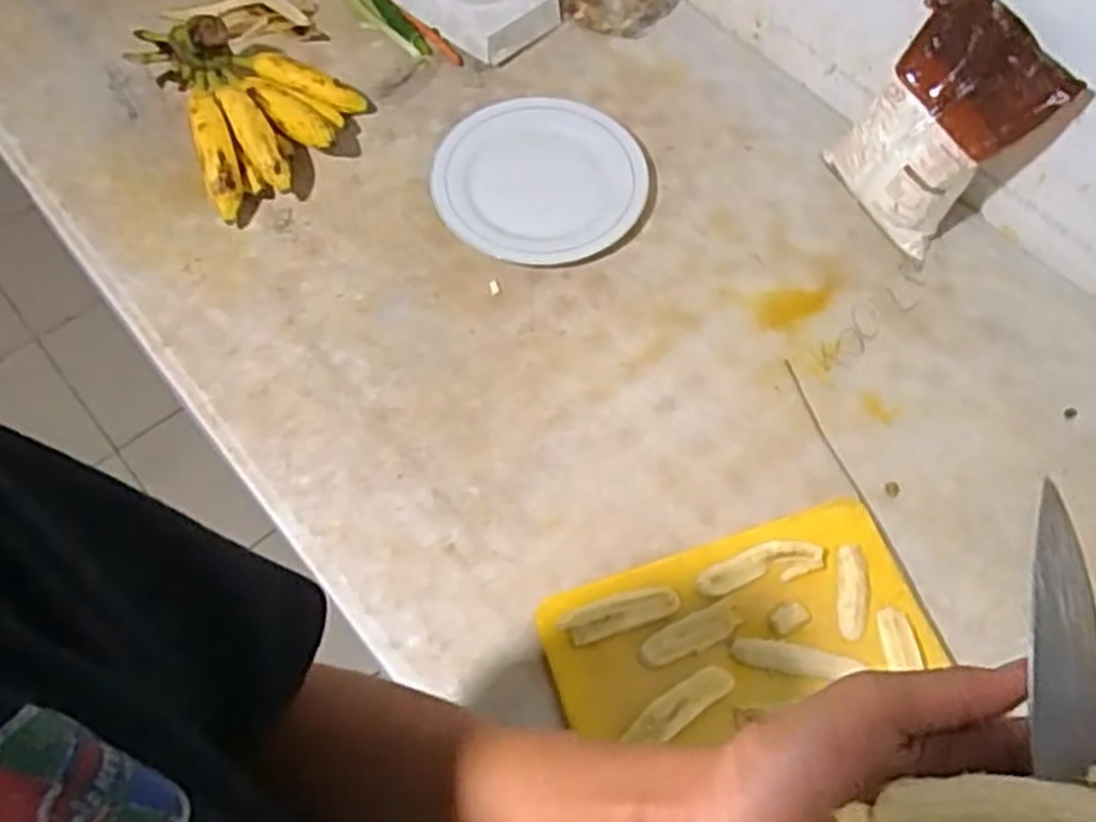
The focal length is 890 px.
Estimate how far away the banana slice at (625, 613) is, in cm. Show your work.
Opposite edges: (562, 635), (677, 593)
Real size ~ 9.9 cm
Size in pixels = sqrt((677 - 562)**2 + (635 - 593)**2) = 122 px
Distance = focal length * real size / size in pixels = 890 * 9.9 / 122 = 72.2 cm
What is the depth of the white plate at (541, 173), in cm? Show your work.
Opposite edges: (429, 182), (654, 182)
Real size ~ 24.1 cm
Size in pixels = 654 - 429 = 225 px
Distance = focal length * real size / size in pixels = 890 * 24.1 / 225 = 95.3 cm
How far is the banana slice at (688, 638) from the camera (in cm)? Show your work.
Opposite edges: (639, 660), (736, 613)
Real size ~ 8.6 cm
Size in pixels = sqrt((736 - 639)**2 + (660 - 613)**2) = 108 px
Distance = focal length * real size / size in pixels = 890 * 8.6 / 108 = 70.9 cm
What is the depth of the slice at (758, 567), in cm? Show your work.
Opposite edges: (696, 581), (824, 550)
Real size ~ 11.1 cm
Size in pixels = sqrt((824 - 696)**2 + (581 - 550)**2) = 132 px
Distance = focal length * real size / size in pixels = 890 * 11.1 / 132 = 74.8 cm
